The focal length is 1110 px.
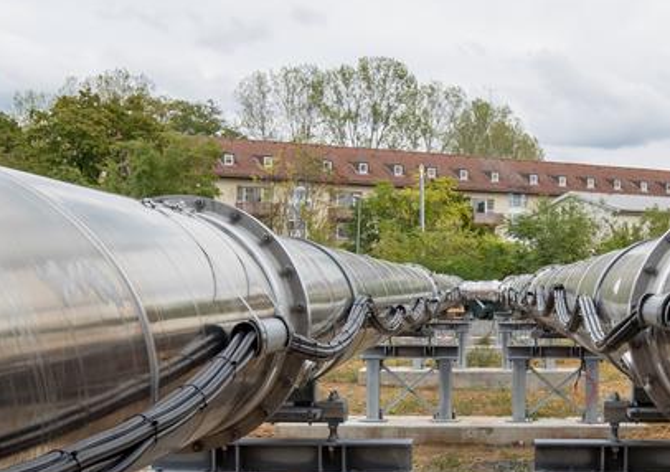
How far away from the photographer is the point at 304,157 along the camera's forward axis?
4949 centimetres

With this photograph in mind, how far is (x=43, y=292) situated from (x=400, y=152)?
61.0 metres

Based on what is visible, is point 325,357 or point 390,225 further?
point 390,225

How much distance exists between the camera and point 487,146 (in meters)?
66.1

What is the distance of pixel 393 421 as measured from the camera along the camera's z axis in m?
17.2

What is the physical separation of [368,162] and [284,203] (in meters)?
15.8

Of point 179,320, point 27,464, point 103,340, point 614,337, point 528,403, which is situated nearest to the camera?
point 27,464

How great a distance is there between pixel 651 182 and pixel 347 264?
69.1m

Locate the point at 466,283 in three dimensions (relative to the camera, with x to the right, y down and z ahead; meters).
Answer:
(4.00, 1.43, 33.77)

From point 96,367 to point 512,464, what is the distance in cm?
1324

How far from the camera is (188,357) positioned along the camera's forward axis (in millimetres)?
3361

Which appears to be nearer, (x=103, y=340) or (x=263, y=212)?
(x=103, y=340)

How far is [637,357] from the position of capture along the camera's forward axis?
4995mm

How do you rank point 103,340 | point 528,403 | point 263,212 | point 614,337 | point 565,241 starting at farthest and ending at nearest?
1. point 263,212
2. point 565,241
3. point 528,403
4. point 614,337
5. point 103,340

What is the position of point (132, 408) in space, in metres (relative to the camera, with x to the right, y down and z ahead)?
(-0.52, 0.45, 2.94)

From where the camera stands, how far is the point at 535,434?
53.5 ft

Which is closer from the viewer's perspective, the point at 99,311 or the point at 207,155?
the point at 99,311

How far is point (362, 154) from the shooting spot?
62.8 meters

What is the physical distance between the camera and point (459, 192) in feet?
197

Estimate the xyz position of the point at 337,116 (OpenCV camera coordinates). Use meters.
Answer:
(0.17, -6.34, 59.70)

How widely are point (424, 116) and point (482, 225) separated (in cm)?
782

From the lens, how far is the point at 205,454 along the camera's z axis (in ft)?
24.7

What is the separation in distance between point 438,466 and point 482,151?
5197cm
